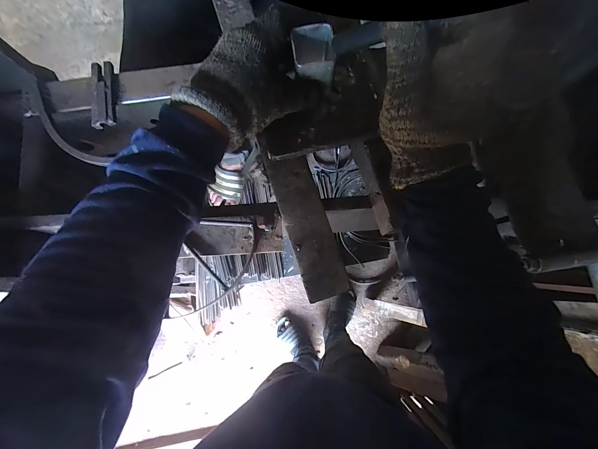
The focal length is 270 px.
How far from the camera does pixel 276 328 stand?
4.031 ft

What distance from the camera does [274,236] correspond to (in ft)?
1.13

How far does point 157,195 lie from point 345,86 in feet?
0.81

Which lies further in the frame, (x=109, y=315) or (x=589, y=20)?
(x=589, y=20)

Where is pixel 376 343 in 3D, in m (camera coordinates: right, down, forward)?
(0.346, 0.528, 1.212)

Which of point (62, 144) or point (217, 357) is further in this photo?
point (217, 357)

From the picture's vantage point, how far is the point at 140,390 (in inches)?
44.91

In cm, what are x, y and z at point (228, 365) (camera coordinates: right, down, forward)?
(-31.7, 62.6, 121.1)

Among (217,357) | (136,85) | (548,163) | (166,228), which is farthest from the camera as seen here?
(217,357)

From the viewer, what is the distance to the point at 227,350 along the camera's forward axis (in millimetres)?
1228

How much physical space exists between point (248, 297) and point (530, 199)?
111.7cm

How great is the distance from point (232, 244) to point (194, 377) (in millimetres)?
1133

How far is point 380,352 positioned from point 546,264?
101.7 centimetres

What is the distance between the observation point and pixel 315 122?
0.32 meters

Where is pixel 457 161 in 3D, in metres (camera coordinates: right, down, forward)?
(0.141, -0.056, 0.243)

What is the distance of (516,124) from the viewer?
35.0 centimetres

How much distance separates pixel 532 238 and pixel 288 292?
1032 millimetres

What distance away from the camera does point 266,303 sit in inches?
49.59

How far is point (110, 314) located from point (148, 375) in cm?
125.3

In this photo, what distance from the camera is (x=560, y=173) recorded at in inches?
13.95

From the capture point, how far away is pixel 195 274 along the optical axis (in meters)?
0.89

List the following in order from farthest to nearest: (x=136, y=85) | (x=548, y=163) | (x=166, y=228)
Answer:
(x=136, y=85) → (x=548, y=163) → (x=166, y=228)

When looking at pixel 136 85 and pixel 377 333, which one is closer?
pixel 136 85
